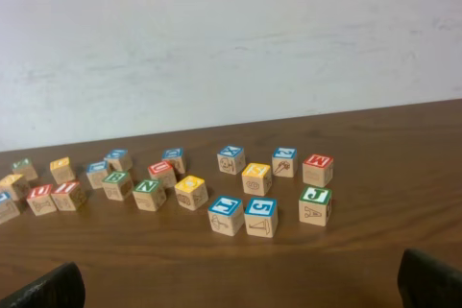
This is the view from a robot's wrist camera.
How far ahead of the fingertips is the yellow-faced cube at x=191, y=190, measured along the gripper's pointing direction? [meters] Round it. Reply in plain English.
Measured along the approach axis, the fingertips are short of the yellow-faced cube at x=191, y=190 by 0.27 m.
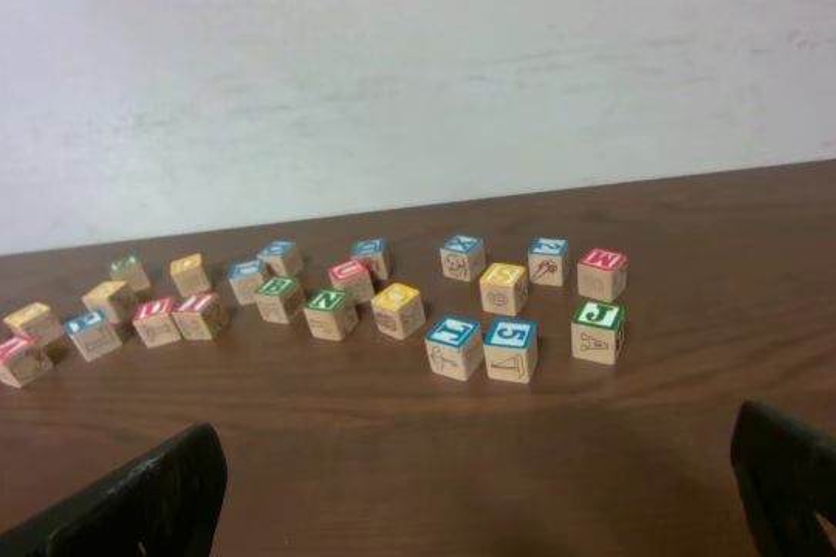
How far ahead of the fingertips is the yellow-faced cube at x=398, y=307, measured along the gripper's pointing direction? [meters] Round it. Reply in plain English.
Measured along the approach axis, the fingertips are short of the yellow-faced cube at x=398, y=307 by 0.27 m.
